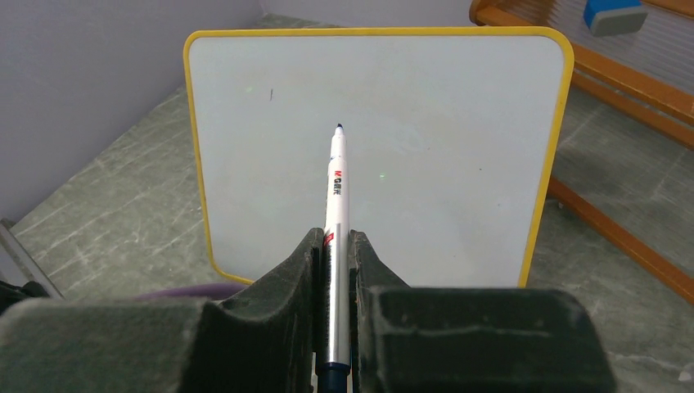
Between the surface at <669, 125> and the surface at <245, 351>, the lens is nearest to the surface at <245, 351>.
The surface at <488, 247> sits 31.5 cm from the camera.
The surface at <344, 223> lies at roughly 14.2 cm from the camera.
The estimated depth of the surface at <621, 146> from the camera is 45.8 cm.
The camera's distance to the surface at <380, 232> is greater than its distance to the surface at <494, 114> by 5.9 cm.
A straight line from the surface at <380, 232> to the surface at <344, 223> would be 20.1 cm long.
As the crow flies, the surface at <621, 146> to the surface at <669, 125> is 5.9 cm.
